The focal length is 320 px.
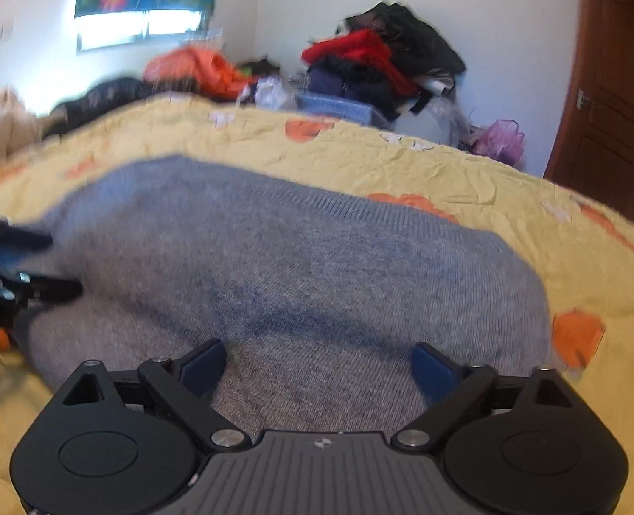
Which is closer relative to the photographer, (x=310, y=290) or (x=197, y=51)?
(x=310, y=290)

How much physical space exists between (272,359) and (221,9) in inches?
117.23

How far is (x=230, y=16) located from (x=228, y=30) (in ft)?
0.459

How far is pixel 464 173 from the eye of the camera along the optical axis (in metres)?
0.431

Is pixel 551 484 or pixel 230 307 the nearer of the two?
pixel 551 484

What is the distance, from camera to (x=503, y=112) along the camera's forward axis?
5.717ft

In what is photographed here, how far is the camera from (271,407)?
12.5 centimetres

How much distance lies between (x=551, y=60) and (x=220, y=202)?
235.4 centimetres

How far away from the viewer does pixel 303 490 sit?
4.1 centimetres

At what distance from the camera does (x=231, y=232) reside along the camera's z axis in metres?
0.209

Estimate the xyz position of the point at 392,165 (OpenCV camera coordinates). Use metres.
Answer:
(0.109, -0.135, 0.438)

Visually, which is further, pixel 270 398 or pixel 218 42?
pixel 218 42

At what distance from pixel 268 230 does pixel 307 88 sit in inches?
63.82

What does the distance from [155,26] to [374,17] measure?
1554 mm

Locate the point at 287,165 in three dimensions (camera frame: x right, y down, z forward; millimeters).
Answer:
(-37, -118, 394)

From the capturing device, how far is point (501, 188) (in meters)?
0.408

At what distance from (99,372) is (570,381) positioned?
0.238m

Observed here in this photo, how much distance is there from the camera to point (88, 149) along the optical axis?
1.434 ft

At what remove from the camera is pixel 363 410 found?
0.422 feet

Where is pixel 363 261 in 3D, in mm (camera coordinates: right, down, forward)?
(30, 3, 203)

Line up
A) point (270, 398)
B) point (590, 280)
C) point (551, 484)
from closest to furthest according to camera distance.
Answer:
1. point (551, 484)
2. point (270, 398)
3. point (590, 280)

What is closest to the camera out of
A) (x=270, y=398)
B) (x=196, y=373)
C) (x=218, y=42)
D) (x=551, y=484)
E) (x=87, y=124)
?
(x=551, y=484)

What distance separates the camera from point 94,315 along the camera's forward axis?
15.4cm
